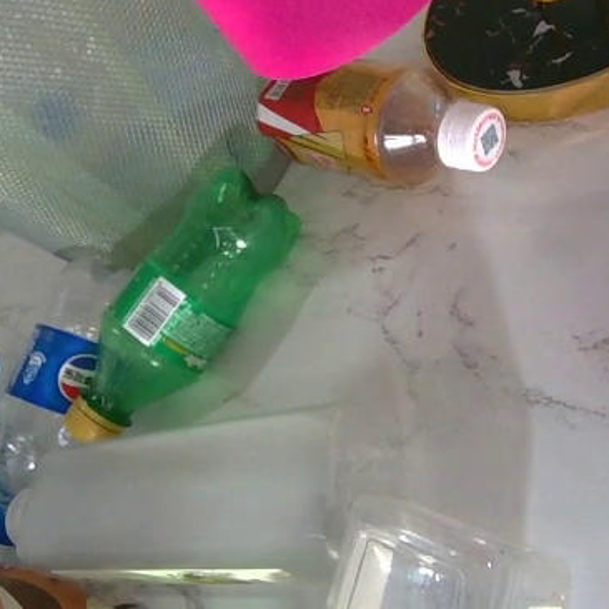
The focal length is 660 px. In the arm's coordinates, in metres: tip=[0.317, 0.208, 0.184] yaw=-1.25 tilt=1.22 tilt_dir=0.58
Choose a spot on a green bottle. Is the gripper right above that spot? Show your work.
Green bottle: pixel (192, 285)
Going straight down, the gripper lands: below the image
Offset right in the image ~ -0.147 m
Offset up in the image ~ 0.153 m
Image right, in the arm's axes = (cos(yaw), sin(yaw)) = (cos(-1.25), sin(-1.25)) = (0.315, -0.949)
Image up, in the arm's axes = (-sin(yaw), cos(yaw)) = (0.949, 0.315)
Move = offset right * image right + offset up * image up = -0.147 * (0.315, -0.949) + 0.153 * (0.949, 0.315) = (0.099, 0.188) m
New position = tip + move = (0.317, 0.208) + (0.099, 0.188) = (0.416, 0.396) m
Length of the move = sqrt(0.099**2 + 0.188**2) = 0.212 m
Lined up (within 0.02 m)? 0.212 >= 0.02, so no
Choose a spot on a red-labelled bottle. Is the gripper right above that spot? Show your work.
Red-labelled bottle: pixel (375, 128)
Going straight down, the gripper lands: below the image
Offset right in the image ~ -0.036 m
Offset up in the image ~ 0.195 m
Image right, in the arm's axes = (cos(yaw), sin(yaw)) = (cos(-1.25), sin(-1.25)) = (0.315, -0.949)
Image up, in the arm's axes = (-sin(yaw), cos(yaw)) = (0.949, 0.315)
Move = offset right * image right + offset up * image up = -0.036 * (0.315, -0.949) + 0.195 * (0.949, 0.315) = (0.174, 0.096) m
New position = tip + move = (0.317, 0.208) + (0.174, 0.096) = (0.491, 0.304) m
Length of the move = sqrt(0.174**2 + 0.096**2) = 0.199 m
Lined up (within 0.02 m)? 0.199 >= 0.02, so no
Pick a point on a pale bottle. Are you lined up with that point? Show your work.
Pale bottle: pixel (185, 485)
Going straight down, the gripper lands: below the image
Offset right in the image ~ -0.133 m
Offset up in the image ~ 0.053 m
Image right, in the arm's axes = (cos(yaw), sin(yaw)) = (cos(-1.25), sin(-1.25)) = (0.315, -0.949)
Image up, in the arm's axes = (-sin(yaw), cos(yaw)) = (0.949, 0.315)
Move = offset right * image right + offset up * image up = -0.133 * (0.315, -0.949) + 0.053 * (0.949, 0.315) = (0.008, 0.143) m
New position = tip + move = (0.317, 0.208) + (0.008, 0.143) = (0.325, 0.351) m
Length of the move = sqrt(0.008**2 + 0.143**2) = 0.143 m
Lined up (within 0.02 m)? 0.143 >= 0.02, so no
